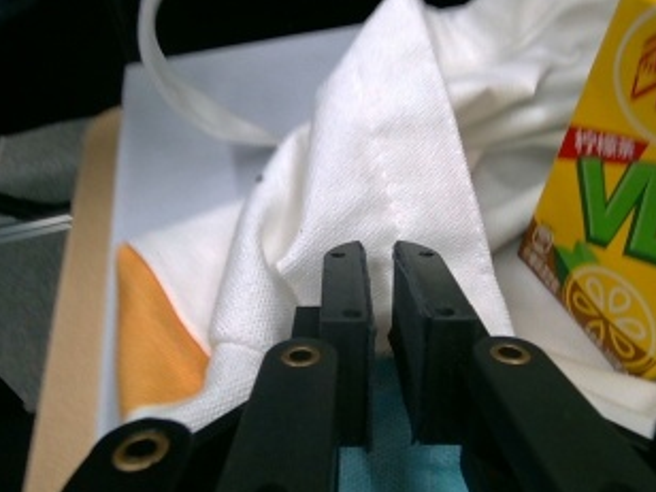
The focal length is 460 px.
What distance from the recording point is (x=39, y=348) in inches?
37.81

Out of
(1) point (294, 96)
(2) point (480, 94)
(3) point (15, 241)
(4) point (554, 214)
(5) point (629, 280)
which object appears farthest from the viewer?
(3) point (15, 241)

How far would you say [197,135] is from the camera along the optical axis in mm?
248

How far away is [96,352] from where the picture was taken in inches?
7.23

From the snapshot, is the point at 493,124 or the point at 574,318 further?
the point at 493,124

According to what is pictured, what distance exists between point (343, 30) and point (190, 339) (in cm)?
22.7

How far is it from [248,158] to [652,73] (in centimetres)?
17.3

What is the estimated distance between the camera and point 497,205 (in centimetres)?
18.2

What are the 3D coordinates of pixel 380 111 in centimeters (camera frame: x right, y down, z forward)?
(1.3, -3.3, 11.3)

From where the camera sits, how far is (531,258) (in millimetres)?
177

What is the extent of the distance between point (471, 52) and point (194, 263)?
15.2 centimetres

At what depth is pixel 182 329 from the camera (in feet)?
0.54

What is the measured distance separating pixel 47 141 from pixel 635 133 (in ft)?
5.14

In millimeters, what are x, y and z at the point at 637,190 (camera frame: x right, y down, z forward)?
(83, -15, 121)

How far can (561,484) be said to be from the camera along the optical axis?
0.05m

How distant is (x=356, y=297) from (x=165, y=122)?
0.21m

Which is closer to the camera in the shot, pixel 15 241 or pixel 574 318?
pixel 574 318

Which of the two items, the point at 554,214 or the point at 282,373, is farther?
the point at 554,214

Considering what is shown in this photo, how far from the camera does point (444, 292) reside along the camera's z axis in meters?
0.08

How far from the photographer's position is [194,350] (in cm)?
16.1

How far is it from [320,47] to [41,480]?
25.9 centimetres

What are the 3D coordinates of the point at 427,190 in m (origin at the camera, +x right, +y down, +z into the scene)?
(0.024, -0.014, 0.114)

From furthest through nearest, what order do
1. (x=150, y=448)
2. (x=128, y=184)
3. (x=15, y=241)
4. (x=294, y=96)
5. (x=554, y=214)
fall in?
1. (x=15, y=241)
2. (x=294, y=96)
3. (x=128, y=184)
4. (x=554, y=214)
5. (x=150, y=448)
